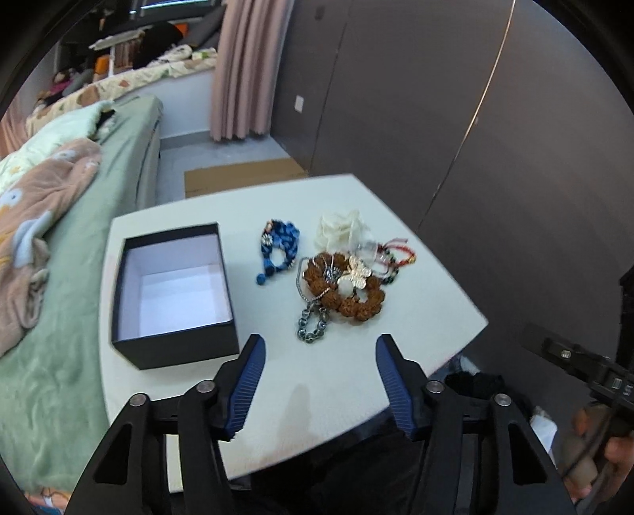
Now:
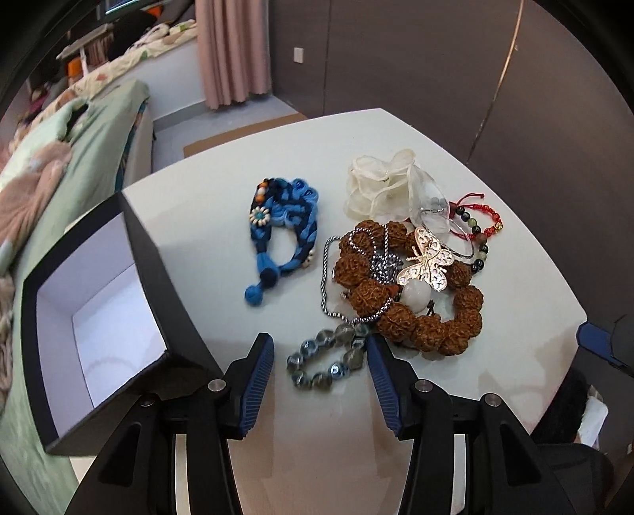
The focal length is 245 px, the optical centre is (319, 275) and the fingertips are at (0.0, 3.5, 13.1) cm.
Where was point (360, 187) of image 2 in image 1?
[324, 231]
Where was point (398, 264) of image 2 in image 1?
[338, 273]
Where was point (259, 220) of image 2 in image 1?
[266, 242]
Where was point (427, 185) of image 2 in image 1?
[365, 232]
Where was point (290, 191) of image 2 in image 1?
[285, 228]
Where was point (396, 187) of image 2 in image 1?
[344, 233]
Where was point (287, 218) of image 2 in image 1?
[281, 243]
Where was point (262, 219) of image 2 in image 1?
[268, 241]
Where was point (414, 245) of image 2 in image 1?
[348, 265]
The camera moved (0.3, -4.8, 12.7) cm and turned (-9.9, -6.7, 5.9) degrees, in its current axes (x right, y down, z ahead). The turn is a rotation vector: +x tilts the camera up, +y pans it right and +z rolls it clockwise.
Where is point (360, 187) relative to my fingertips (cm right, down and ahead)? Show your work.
In image 1: (324, 231)
Lens distortion: too large to triangulate
Depth ~ 17.5 cm
Right of the camera ~ 3.2 cm
Down from the camera ~ -6.7 cm
From the fingertips = (right, down, depth) - fingertips = (3.2, -6.7, 17.5) - (0.0, 3.5, 13.1) = (3.2, -10.2, 4.4) cm
Between the fingers? no
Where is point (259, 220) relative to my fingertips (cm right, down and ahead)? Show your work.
In image 1: (266, 242)
Lens distortion: small
Corrected for the turn = (266, 242) rotated by (9.9, 6.7, -5.9) degrees = (289, 203)
Shift in x = 289 - 259 = 30 px
Pixels from centre = 289 - 319 = -30 px
Depth = (focal length * move right - pixels from centre * move ahead) / shift = (245 * 0.3 - (-30) * 12.7) / 30 = (73.5 - (-381)) / 30 = 454.5 / 30 = 15.2 cm
Right of the camera ~ -3.8 cm
Down from the camera ~ -3.5 cm
From the fingertips = (right, down, depth) - fingertips = (-3.8, -3.5, 15.2) - (0.0, 3.5, 13.1) = (-3.8, -7.0, 2.1) cm
Between the fingers? no
